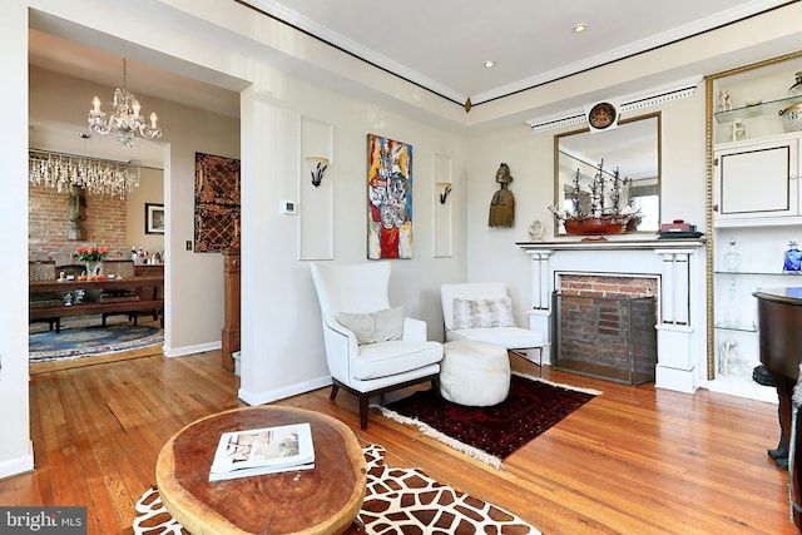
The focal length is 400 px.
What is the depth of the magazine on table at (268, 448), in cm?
141.1
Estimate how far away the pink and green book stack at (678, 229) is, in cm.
339.1
